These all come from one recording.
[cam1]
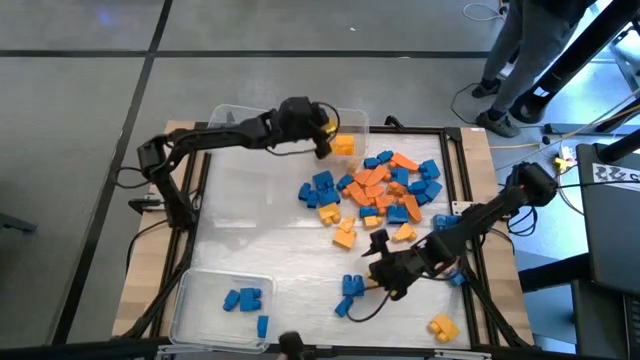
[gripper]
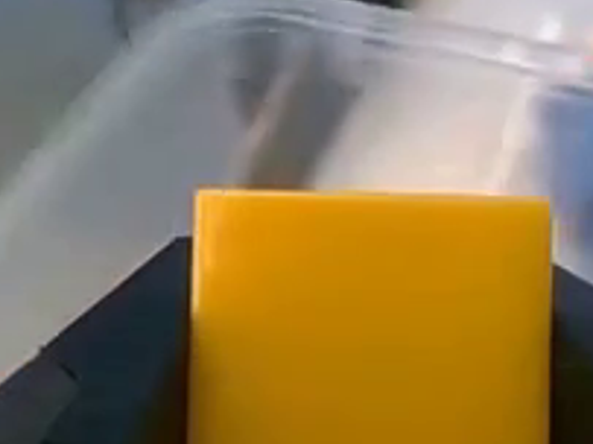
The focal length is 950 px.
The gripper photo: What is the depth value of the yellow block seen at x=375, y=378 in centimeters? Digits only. 8.3
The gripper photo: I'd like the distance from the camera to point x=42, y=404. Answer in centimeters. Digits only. 6.8
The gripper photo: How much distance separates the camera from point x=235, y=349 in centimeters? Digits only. 8.4
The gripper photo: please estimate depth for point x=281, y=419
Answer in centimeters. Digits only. 8.3
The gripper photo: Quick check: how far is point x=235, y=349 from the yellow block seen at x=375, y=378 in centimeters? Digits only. 1.2
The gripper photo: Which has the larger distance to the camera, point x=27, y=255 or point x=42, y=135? point x=42, y=135
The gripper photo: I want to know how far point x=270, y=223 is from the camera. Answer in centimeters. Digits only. 8.5
